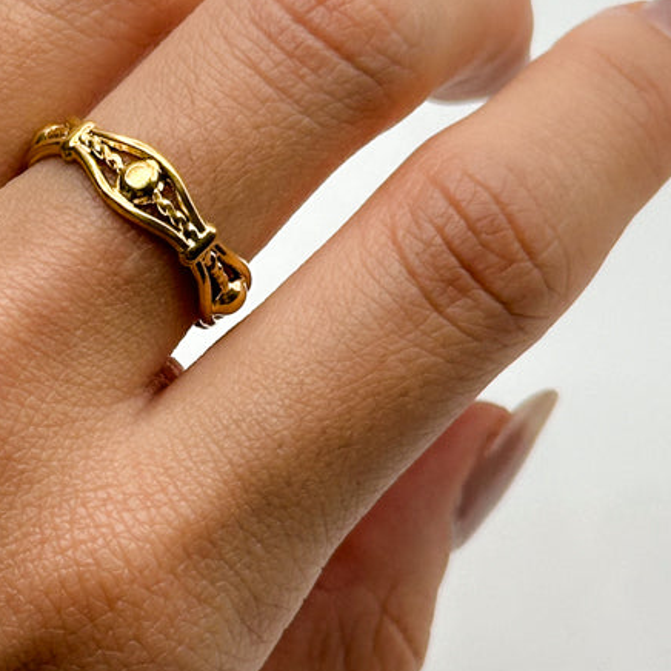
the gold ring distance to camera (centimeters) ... 23.4
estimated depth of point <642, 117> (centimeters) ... 24.1
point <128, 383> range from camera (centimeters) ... 23.4
